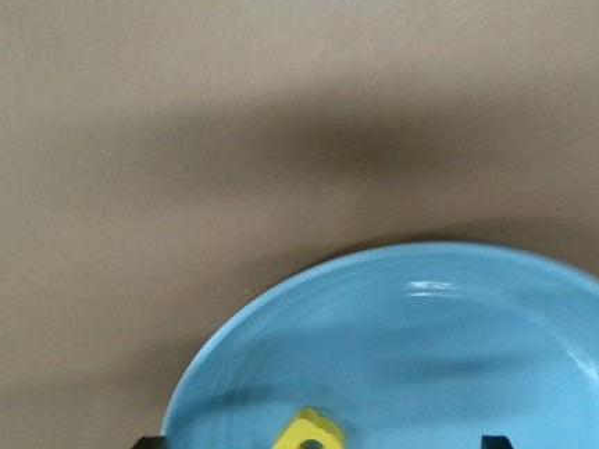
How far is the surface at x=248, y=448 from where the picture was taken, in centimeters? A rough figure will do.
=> 21 cm from the camera.
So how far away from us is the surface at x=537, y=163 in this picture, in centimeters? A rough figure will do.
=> 18 cm, roughly.
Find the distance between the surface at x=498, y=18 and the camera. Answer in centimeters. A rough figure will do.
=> I'd say 16 cm.
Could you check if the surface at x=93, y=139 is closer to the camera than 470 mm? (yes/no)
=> Yes.
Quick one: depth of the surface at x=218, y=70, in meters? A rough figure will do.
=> The surface at x=218, y=70 sits about 0.18 m away.
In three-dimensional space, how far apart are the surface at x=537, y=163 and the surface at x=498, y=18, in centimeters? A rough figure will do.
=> Looks like 5 cm.
